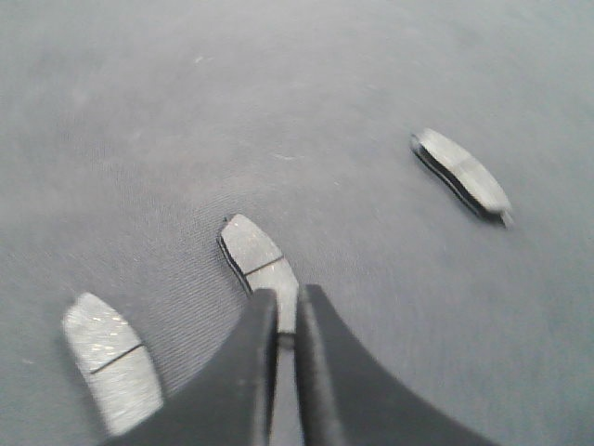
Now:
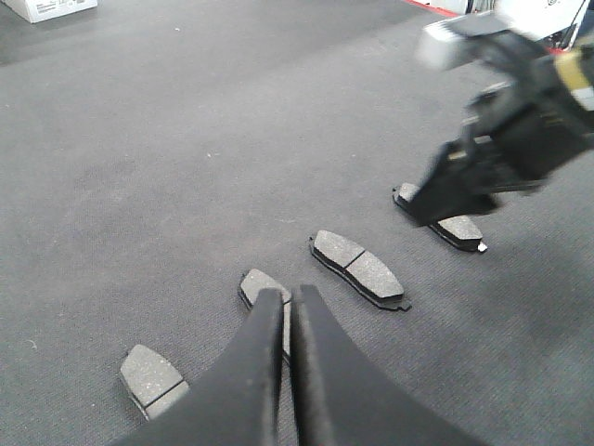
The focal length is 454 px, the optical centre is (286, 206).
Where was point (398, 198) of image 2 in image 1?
[418, 146]
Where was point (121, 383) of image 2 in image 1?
[64, 339]
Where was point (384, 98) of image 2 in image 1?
[415, 18]
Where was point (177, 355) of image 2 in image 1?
[136, 309]
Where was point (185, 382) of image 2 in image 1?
[143, 347]
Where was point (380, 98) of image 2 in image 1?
[410, 17]
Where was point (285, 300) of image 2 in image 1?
[273, 257]
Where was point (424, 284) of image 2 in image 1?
[436, 258]
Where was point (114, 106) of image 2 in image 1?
out of view
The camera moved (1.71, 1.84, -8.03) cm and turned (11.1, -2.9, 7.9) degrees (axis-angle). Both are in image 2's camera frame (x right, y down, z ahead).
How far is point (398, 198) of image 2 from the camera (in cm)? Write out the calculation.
Same point in image 1: (418, 146)
Lens distortion: small
Corrected for the turn = (418, 146) rotated by (-11.1, 2.9, -7.9) degrees = (438, 215)
Disparity in x = 438 - 398 = 40 px
Pixels from centre = 438 - 286 = 152 px
Depth = (focal length · move right - pixels from centre · move ahead) / disparity = (454 · 1.71 - 152 · (-8.03)) / 40 = (776.34 - (-1220.56)) / 40 = 1996.9 / 40 = 49.9 cm
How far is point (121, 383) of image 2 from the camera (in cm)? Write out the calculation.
Same point in image 1: (64, 339)
Lens distortion: small
Corrected for the turn = (64, 339) rotated by (-11.1, 2.9, -7.9) degrees = (102, 468)
Disparity in y = 468 - 383 = 85 px
Pixels from centre = 468 - 206 = 262 px
Depth = (focal length · move down - pixels from centre · move ahead) / disparity = (454 · 1.84 - 262 · (-8.03)) / 85 = (835.36 - (-2103.86)) / 85 = 2939.22 / 85 = 34.6 cm
